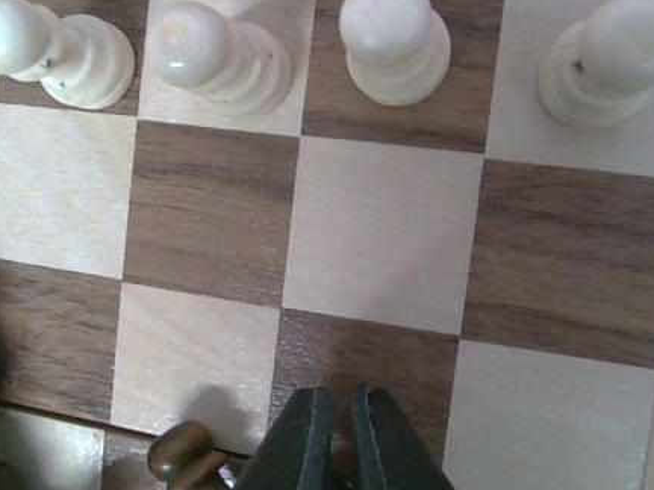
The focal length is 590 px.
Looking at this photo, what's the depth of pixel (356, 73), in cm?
9.0 cm

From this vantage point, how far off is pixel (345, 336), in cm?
10.2 cm

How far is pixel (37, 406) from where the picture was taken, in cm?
11.6 cm

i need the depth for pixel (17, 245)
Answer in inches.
4.5 in

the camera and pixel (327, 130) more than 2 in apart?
yes

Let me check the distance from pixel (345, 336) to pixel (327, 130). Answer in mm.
35 mm

